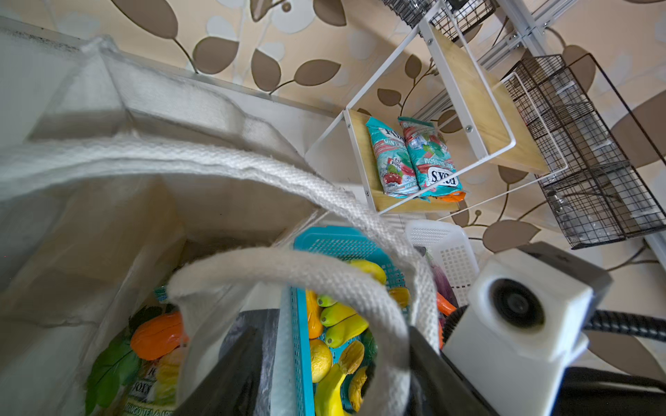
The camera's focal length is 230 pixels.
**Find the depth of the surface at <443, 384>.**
Depth: 64 mm.

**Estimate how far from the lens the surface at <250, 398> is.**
Estimated at 85 mm.

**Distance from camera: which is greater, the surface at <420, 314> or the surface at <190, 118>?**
The surface at <190, 118> is deeper.

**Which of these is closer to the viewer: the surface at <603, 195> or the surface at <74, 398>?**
The surface at <74, 398> is nearer the lens.

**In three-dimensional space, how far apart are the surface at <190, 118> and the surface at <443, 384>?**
Roughly 160 mm.

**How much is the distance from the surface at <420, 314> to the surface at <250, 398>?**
That's roughly 70 mm.

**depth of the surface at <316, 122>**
Depth: 631 mm.

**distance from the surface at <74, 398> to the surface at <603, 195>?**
Looks like 798 mm.

